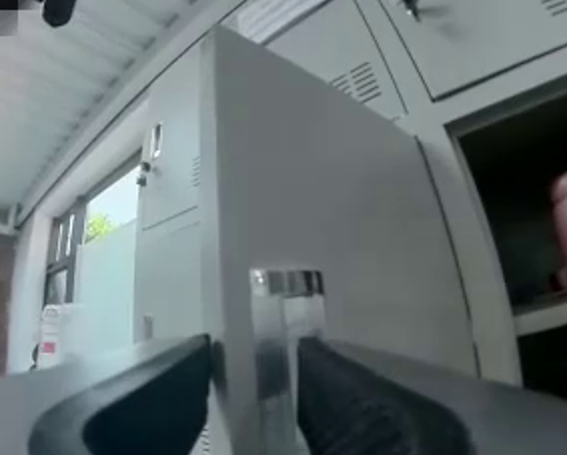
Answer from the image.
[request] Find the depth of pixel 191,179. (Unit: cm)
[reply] Around 54 cm.
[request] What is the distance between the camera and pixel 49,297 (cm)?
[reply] The depth is 304 cm.
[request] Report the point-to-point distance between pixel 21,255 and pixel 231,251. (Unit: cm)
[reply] It's about 465 cm.
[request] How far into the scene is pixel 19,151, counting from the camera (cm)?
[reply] I'd say 232 cm.
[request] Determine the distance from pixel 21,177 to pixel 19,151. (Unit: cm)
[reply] They're about 61 cm apart.
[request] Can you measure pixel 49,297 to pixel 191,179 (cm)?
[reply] Around 376 cm, point to point.
